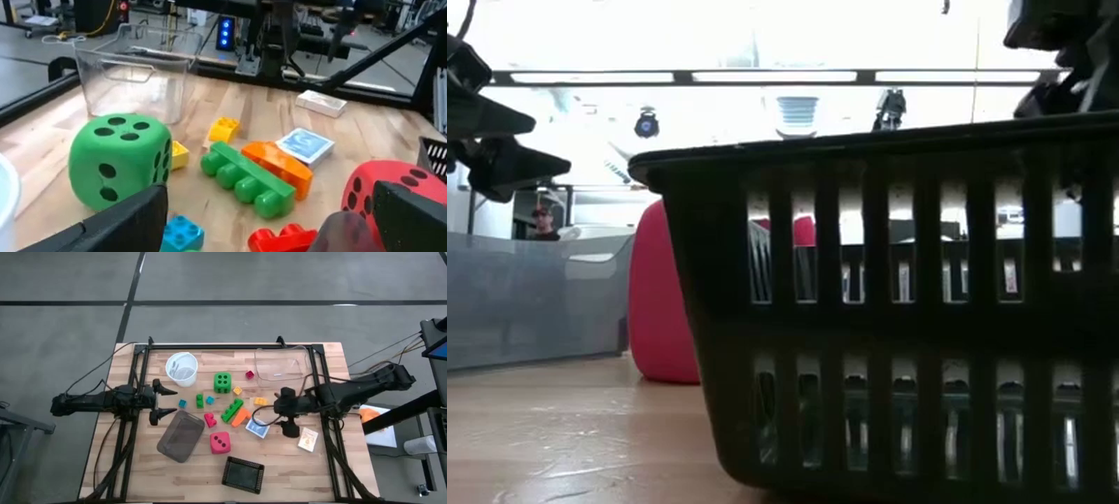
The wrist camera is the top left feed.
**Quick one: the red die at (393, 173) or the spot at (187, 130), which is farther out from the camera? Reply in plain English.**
The spot at (187, 130) is further away.

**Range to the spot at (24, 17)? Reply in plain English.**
Its depth is about 156 in.

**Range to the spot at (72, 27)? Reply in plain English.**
It's about 159 in away.

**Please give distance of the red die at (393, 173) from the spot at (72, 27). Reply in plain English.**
Roughly 175 in.

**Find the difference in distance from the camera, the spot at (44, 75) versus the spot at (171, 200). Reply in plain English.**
98 in more distance.

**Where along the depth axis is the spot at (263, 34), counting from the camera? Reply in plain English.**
The depth is 27 in.

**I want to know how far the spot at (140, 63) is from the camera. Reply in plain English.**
Around 18 in.

